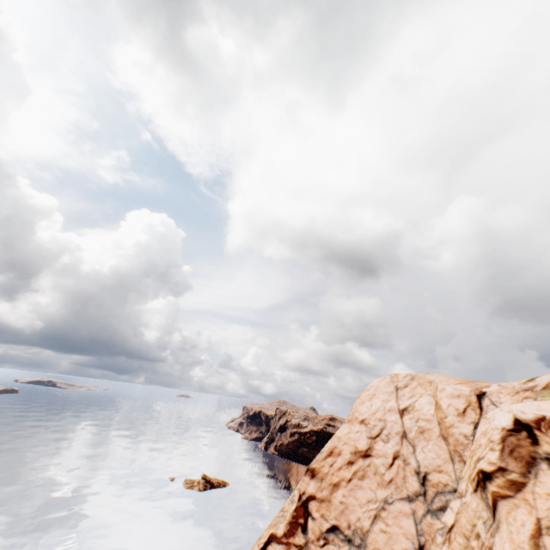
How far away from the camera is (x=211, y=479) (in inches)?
2485

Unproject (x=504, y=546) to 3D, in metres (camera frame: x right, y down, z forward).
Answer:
(12.80, 15.15, 15.31)

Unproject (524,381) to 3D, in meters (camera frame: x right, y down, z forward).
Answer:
(26.77, 11.38, 29.48)

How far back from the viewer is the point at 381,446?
4088 centimetres

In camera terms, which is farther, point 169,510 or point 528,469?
point 169,510

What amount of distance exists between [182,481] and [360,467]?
4414 cm

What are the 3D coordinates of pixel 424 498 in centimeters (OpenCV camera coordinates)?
(1745, 2605, 3200)

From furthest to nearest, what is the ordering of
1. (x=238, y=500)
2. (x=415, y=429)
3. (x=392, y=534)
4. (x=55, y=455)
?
(x=55, y=455), (x=238, y=500), (x=415, y=429), (x=392, y=534)

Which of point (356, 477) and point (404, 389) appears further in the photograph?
point (404, 389)

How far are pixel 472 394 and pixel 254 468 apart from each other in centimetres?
6914

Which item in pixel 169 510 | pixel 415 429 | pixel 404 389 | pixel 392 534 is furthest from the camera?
pixel 169 510

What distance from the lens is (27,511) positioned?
139 feet

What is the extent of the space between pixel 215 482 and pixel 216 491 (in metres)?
2.60

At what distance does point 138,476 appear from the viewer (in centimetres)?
6212

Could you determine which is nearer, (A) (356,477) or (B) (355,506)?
(B) (355,506)

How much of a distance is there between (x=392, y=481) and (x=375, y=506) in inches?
144

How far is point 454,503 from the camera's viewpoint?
69.4 feet

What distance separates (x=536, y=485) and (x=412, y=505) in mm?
22235

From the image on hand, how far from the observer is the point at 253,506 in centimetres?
5491

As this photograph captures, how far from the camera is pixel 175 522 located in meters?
44.9

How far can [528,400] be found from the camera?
87.4 ft

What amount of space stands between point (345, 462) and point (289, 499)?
10481 millimetres

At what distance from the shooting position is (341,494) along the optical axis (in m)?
39.9
